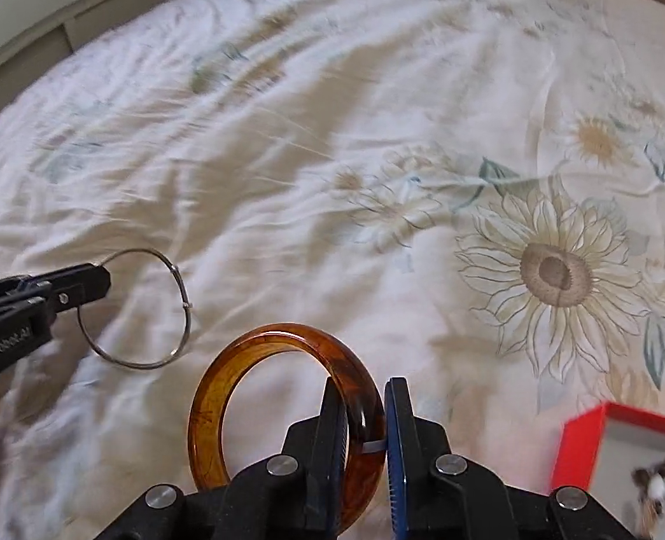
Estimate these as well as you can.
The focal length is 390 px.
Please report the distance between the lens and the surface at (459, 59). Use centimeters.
40.8 centimeters
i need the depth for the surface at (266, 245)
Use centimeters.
25.5 centimeters
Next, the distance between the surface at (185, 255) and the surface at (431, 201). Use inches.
6.7 inches
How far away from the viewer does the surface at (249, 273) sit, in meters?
0.243 meters
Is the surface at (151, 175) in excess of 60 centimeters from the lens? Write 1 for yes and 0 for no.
0
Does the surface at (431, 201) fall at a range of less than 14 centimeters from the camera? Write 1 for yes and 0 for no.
0
